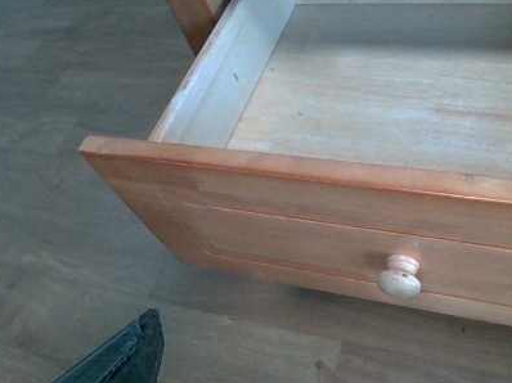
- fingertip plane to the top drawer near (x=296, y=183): 149mm
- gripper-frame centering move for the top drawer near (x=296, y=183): left by 21mm; down by 46mm
